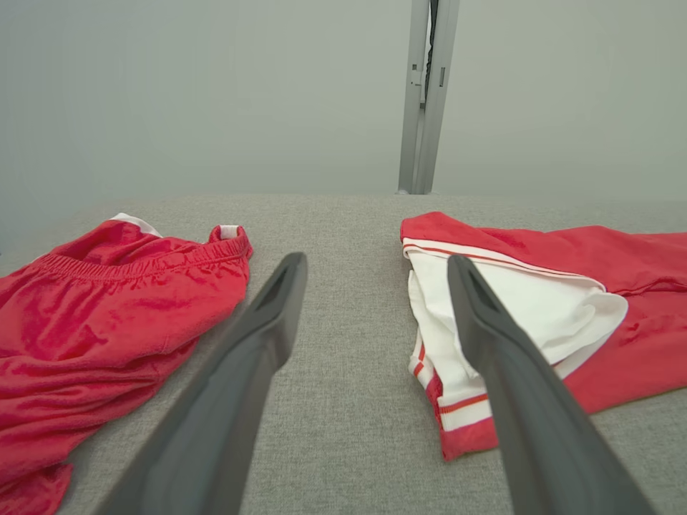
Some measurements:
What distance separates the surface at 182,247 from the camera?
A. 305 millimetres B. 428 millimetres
A. 305 millimetres
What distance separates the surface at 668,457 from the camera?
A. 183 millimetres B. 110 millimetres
A. 183 millimetres
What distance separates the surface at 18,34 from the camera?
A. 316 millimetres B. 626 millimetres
B. 626 millimetres
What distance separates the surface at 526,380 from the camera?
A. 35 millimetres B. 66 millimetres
B. 66 millimetres
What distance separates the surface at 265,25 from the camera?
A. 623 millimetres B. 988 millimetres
A. 623 millimetres
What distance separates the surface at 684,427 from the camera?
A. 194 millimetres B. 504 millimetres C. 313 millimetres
A. 194 millimetres
